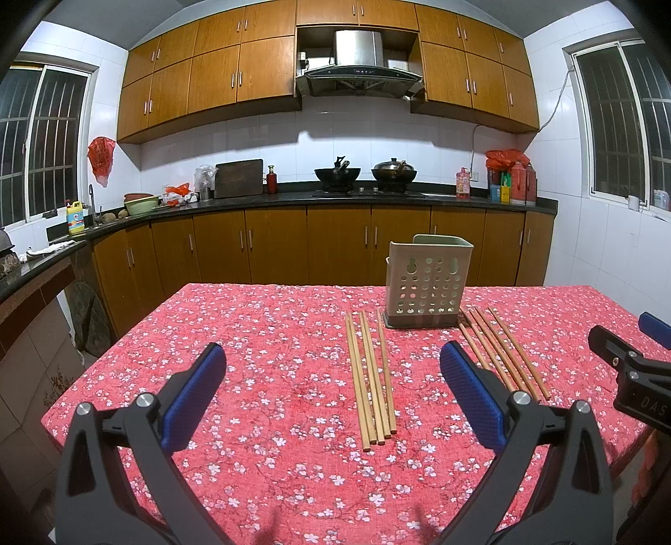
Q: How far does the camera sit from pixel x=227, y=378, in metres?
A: 0.292 m
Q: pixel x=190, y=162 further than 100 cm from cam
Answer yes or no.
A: Yes
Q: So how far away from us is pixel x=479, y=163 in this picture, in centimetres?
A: 189.4 cm
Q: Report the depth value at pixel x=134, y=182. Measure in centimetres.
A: 179.8 cm
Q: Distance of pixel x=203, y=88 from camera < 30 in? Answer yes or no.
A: No
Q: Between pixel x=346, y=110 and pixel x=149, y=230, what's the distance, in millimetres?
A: 1764 mm
